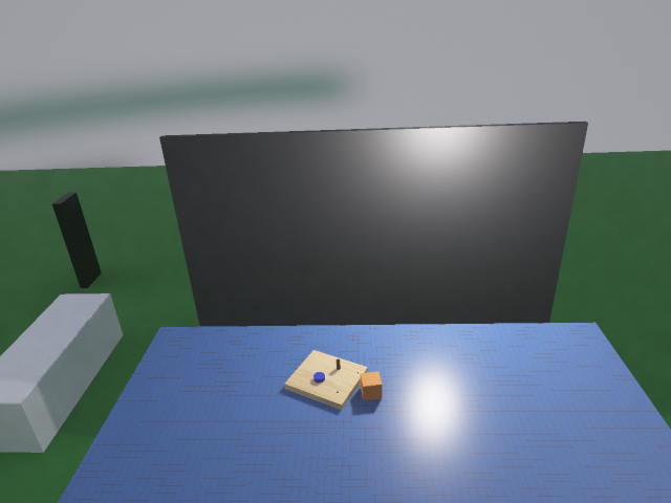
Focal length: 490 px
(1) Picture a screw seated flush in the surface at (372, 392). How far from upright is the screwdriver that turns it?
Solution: Roughly 90°.
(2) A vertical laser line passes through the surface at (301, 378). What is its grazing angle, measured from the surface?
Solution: Roughly 90°.
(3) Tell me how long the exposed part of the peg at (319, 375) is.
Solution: Roughly 1 cm.
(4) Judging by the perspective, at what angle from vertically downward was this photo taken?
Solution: Roughly 62°.
